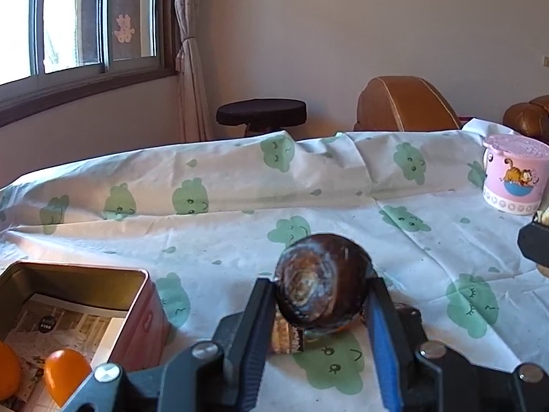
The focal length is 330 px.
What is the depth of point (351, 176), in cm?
40.7
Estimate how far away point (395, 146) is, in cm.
44.7
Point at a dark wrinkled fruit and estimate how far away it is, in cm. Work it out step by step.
Pixel: (321, 277)
Edges: (310, 330), (331, 234)
Size in pixels = sqrt((331 - 310)^2 + (330 - 234)^2) = 98 px
Physical size: about 3.4 cm
Depth = focal length * physical size / size in pixels = 330 * 3.4 / 98 = 11.4 cm
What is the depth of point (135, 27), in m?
1.687
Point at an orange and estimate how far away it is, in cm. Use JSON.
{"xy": [68, 367], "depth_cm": 13.4}
